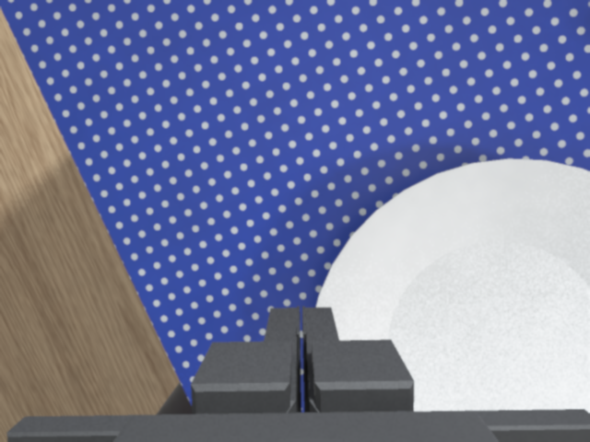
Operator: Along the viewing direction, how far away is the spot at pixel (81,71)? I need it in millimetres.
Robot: 296
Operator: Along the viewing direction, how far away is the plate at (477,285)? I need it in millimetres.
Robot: 287
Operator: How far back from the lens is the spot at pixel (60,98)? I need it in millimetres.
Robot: 299
